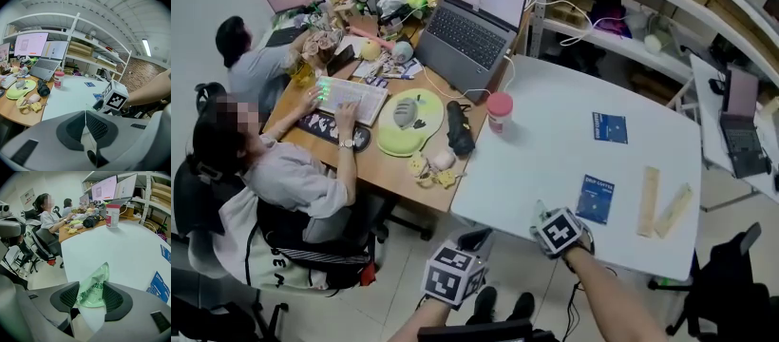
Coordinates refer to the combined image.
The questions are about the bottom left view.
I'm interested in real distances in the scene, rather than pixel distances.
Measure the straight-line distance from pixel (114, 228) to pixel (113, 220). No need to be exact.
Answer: Around 5 cm.
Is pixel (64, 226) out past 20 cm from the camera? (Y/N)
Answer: Y
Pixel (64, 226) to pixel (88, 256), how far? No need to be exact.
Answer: About 46 cm, straight-line.
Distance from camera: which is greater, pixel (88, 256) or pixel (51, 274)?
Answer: Probably pixel (51, 274).
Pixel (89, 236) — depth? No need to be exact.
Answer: 21 cm, roughly.
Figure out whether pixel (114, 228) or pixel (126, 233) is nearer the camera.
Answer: Pixel (126, 233) is closer.
